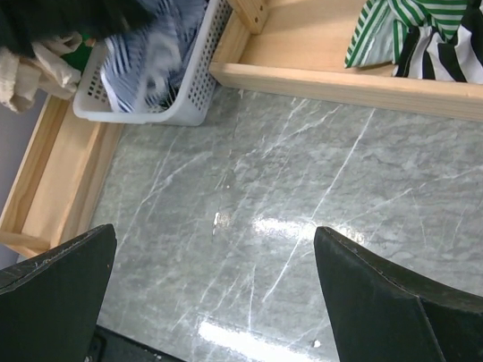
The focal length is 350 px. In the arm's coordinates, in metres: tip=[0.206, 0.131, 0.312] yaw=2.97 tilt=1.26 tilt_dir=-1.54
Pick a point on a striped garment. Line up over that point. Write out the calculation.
Striped garment: at (406, 2)
Going straight down, the gripper lands at: (367, 281)
Gap right in the picture ≈ 0.092 m
Gap up in the picture ≈ 0.299 m
Picture right, in the arm's axes = (cos(yaw), sin(yaw)) = (cos(2.97), sin(2.97)) = (-0.985, 0.171)
Picture up, in the arm's axes = (-sin(yaw), cos(yaw)) = (-0.171, -0.985)
Move = gap right × picture right + gap up × picture up = 0.092 × (-0.985, 0.171) + 0.299 × (-0.171, -0.985) = (-0.142, -0.279) m
Goal = tip + move = (0.206, 0.131) + (-0.142, -0.279) = (0.064, -0.148) m
Distance to move = √((-0.142)² + (-0.279)²) = 0.313 m
Lined up before the move (within 0.02 m)? 0.313 ≥ 0.02, so no
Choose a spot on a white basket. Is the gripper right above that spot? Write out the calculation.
White basket: at (189, 109)
Going straight down, the gripper lands at: (367, 281)
Gap right in the picture ≈ -0.206 m
Gap up in the picture ≈ 0.250 m
Picture right, in the arm's axes = (cos(yaw), sin(yaw)) = (cos(2.97), sin(2.97)) = (-0.985, 0.171)
Picture up, in the arm's axes = (-sin(yaw), cos(yaw)) = (-0.171, -0.985)
Move = gap right × picture right + gap up × picture up = -0.206 × (-0.985, 0.171) + 0.250 × (-0.171, -0.985) = (0.160, -0.281) m
Goal = tip + move = (0.206, 0.131) + (0.160, -0.281) = (0.366, -0.150) m
Distance to move = √(0.160² + (-0.281)²) = 0.323 m
Lined up (within 0.02 m)? 0.323 ≥ 0.02, so no
